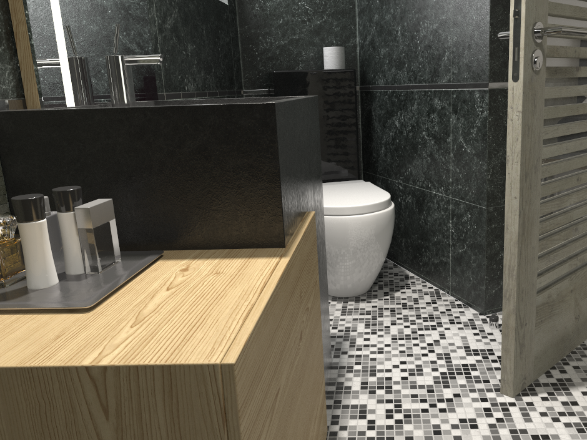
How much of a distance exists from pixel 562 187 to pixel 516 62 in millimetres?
531

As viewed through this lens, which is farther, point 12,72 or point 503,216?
point 503,216

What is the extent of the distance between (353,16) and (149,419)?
309cm

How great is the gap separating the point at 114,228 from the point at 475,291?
467 cm

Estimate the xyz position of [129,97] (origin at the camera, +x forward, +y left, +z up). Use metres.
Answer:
(1.61, 0.46, 0.35)

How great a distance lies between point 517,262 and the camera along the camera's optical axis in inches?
67.5

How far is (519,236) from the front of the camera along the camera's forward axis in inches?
66.8

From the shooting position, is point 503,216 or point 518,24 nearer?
point 518,24

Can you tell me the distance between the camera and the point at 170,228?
4.20 ft

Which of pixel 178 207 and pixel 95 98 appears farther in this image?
pixel 95 98

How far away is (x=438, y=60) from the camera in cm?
258

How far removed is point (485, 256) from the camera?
7.96 feet

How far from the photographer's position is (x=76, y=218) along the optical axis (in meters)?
1.13

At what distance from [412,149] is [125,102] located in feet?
5.69

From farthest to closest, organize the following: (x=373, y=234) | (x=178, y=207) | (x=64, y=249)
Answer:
1. (x=373, y=234)
2. (x=178, y=207)
3. (x=64, y=249)

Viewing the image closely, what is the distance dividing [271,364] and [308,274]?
19.0 inches

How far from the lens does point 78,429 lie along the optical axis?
80cm

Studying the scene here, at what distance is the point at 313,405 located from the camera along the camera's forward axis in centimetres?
147

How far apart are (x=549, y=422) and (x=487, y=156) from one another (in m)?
1.13

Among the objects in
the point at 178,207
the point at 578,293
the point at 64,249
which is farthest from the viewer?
the point at 578,293

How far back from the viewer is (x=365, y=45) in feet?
10.9

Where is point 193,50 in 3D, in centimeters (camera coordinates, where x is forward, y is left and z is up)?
(255, 44, 77)

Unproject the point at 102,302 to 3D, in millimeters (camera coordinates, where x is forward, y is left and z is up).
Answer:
(1003, 328, -143)
